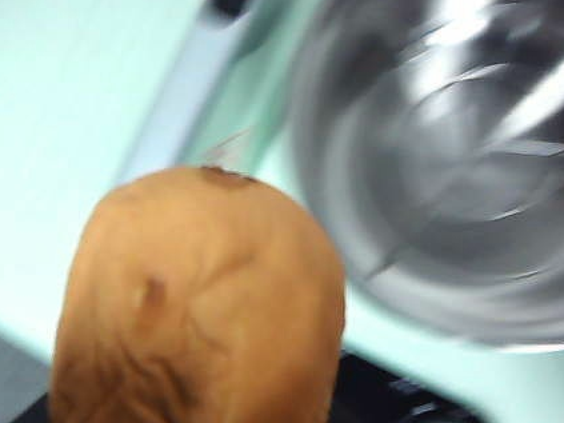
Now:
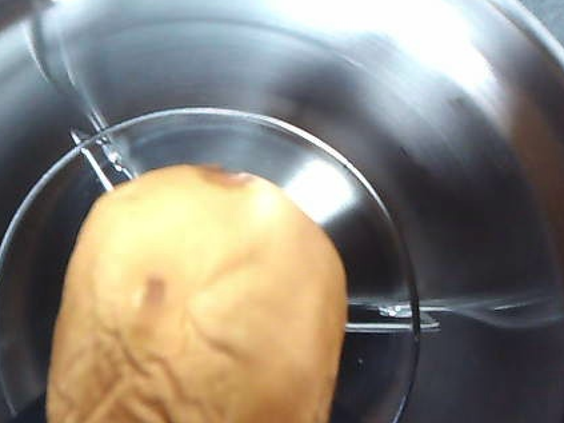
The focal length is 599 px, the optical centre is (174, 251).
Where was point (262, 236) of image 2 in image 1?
moved
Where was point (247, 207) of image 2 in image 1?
moved
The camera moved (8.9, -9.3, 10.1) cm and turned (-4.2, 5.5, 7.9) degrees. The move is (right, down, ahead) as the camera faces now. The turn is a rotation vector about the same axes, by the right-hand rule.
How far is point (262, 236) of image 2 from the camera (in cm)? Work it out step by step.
Match in image 1: it moved, so can't triangulate
Depth ≈ 8.6 cm
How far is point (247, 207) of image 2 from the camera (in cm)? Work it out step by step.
Match in image 1: it moved, so can't triangulate
Depth ≈ 8.6 cm
